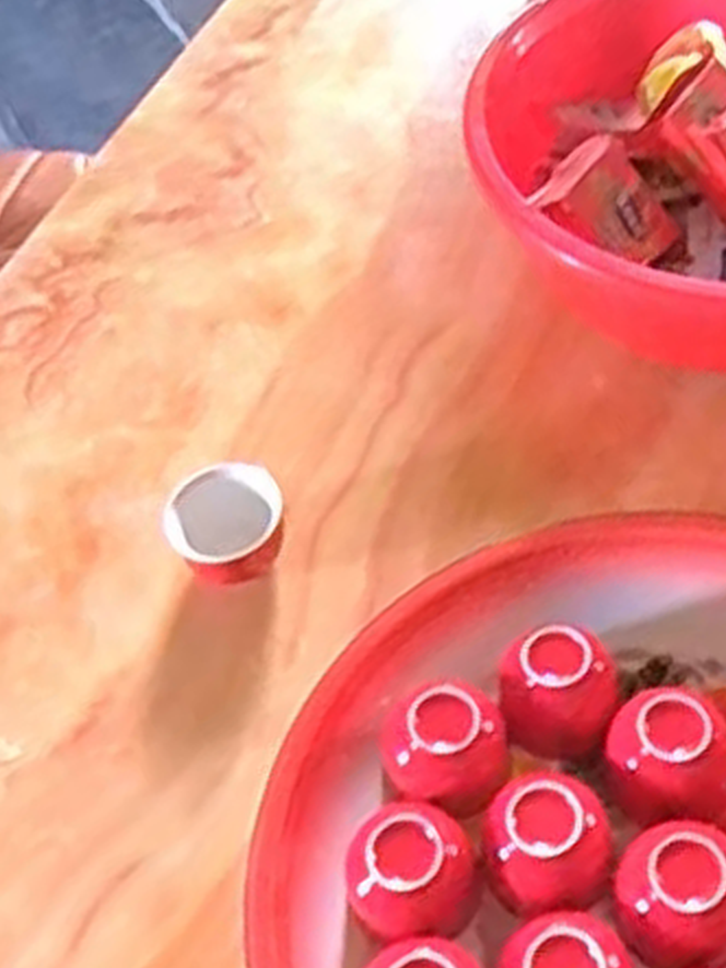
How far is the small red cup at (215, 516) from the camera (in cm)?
64.0
